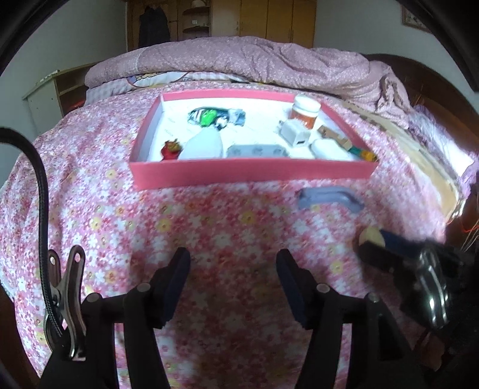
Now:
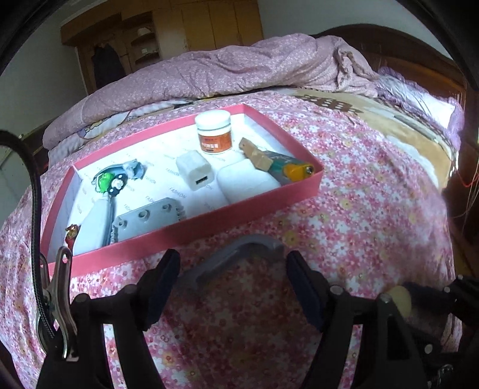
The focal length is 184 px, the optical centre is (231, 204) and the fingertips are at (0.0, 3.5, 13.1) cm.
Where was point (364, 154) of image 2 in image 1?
[397, 165]
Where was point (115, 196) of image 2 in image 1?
[217, 131]
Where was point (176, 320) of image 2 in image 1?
[293, 231]
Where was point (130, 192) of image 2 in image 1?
[233, 132]
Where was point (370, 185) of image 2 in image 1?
[398, 185]
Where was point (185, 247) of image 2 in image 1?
[296, 181]
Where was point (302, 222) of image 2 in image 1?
[362, 190]
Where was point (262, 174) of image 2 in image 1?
[344, 151]
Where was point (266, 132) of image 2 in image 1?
[337, 127]
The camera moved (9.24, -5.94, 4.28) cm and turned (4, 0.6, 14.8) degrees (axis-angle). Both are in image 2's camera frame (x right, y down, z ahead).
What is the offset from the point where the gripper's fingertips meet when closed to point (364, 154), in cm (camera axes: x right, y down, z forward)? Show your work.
Same point in image 1: (397, 165)
Lens distortion: too large to triangulate
Depth ≈ 18.0 cm
Right of the camera ≈ 16.6 cm
Down from the camera ≈ -6.3 cm
From the fingertips = (right, down, depth) - fingertips = (16.6, -6.3, 18.0) - (0.0, 3.5, 13.1) = (16.6, -9.8, 4.9) cm
Between the fingers? no
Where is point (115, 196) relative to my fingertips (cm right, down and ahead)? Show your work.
Same point in image 1: (217, 131)
Lens distortion: too large to triangulate
Depth ≈ 18.1 cm
Right of the camera ≈ -13.4 cm
Down from the camera ≈ -1.0 cm
From the fingertips = (right, down, depth) - fingertips = (-13.4, -1.0, 18.1) - (0.0, 3.5, 13.1) = (-13.4, -4.5, 5.0) cm
Between the fingers? no
